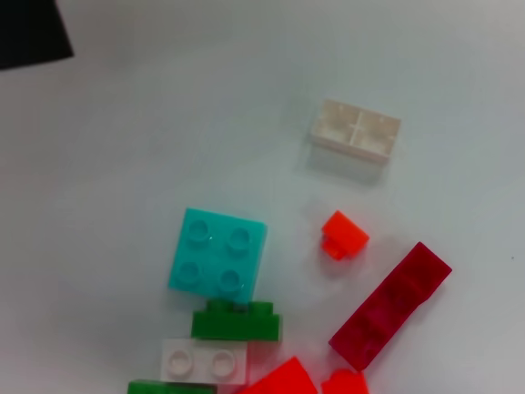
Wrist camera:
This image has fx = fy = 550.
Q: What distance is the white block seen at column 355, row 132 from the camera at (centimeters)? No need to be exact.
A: 20 centimeters
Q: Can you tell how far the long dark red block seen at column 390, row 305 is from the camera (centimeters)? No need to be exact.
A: 20 centimeters
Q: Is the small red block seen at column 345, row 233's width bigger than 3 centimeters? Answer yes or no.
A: no
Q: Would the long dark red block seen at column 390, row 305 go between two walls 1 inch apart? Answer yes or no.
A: yes
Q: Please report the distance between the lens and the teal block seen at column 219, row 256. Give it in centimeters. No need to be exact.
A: 20 centimeters
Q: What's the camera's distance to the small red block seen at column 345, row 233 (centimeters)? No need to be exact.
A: 20 centimeters
